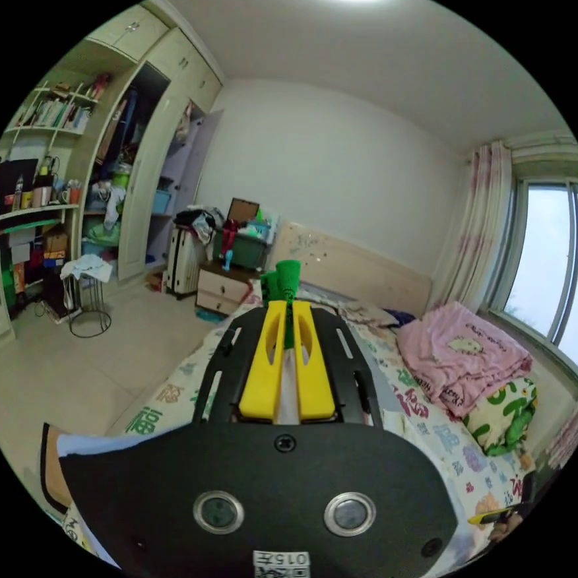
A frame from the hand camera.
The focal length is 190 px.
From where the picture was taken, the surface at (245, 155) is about 2.50 meters away.
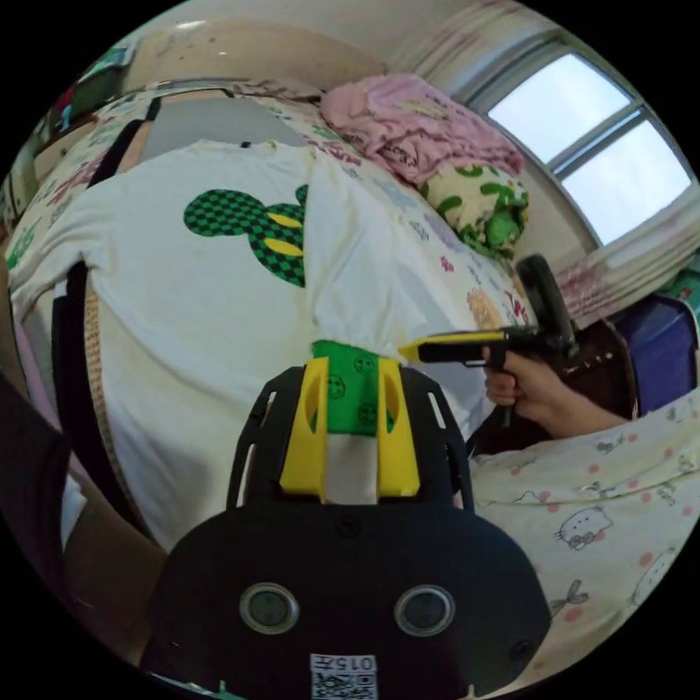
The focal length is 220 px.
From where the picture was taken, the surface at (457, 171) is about 0.76 meters away.
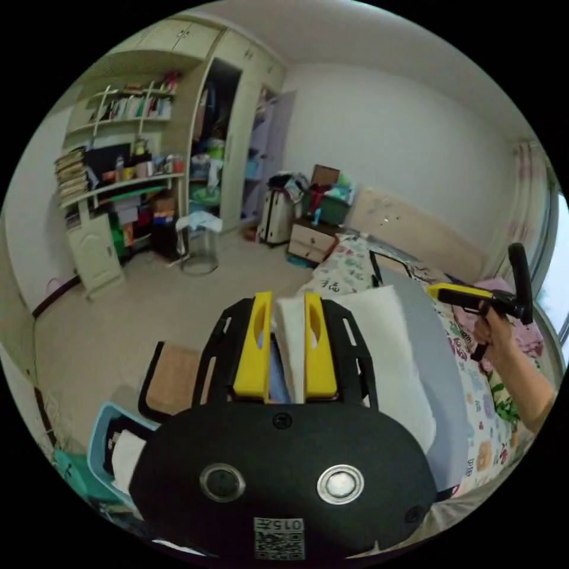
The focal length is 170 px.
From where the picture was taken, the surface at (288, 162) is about 2.64 meters away.
